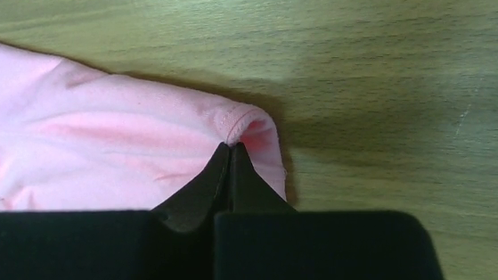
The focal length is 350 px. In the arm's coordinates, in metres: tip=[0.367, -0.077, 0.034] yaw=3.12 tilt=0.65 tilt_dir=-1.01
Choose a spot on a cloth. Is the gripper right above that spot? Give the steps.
Cloth: pixel (60, 134)
Spot straight below the gripper: (247, 135)
Gap right in the picture ≈ -0.110 m
Gap up in the picture ≈ -0.012 m
Picture right, in the arm's axes = (cos(yaw), sin(yaw)) = (cos(3.12), sin(3.12)) = (-1.000, 0.022)
Picture up, in the arm's axes = (-sin(yaw), cos(yaw)) = (-0.022, -1.000)
Move = gap right * picture right + gap up * picture up = -0.110 * (-1.000, 0.022) + (-0.012) * (-0.022, -1.000) = (0.110, 0.010) m
New position = tip + move = (0.367, -0.077) + (0.110, 0.010) = (0.477, -0.067) m
Distance to move = sqrt(0.110^2 + 0.010^2) = 0.110 m
Lined up (within 0.02 m)? 0.110 >= 0.02, so no
